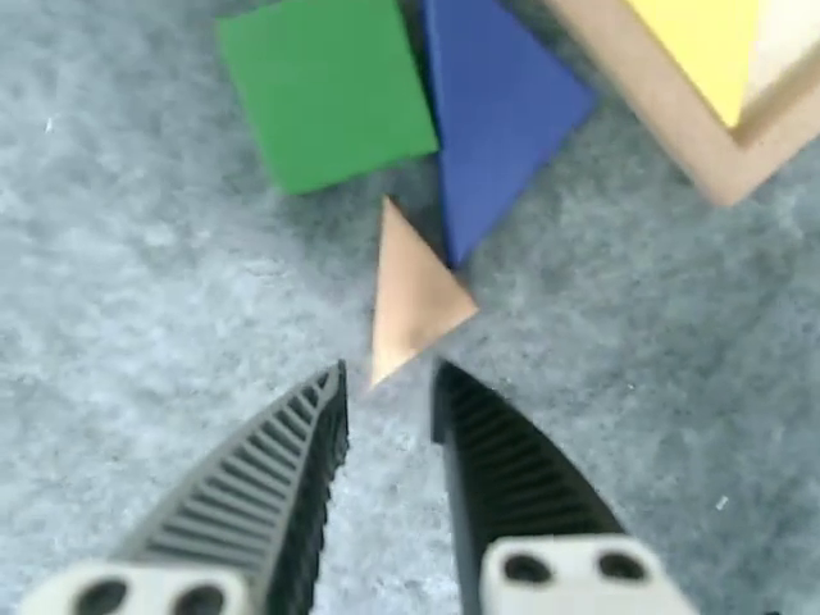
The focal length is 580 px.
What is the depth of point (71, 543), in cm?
18.3
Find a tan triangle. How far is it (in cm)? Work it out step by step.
Location: (413, 296)
Edges: (376, 290), (471, 297)
Size in the image = √((471 - 376)² + (297 - 290)²) = 95 px
Actual size ≈ 2.4 cm
Distance = focal length · actual size / size in the image = 580 · 2.4 / 95 = 14.7 cm
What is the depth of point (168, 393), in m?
0.160
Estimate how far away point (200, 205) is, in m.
0.139
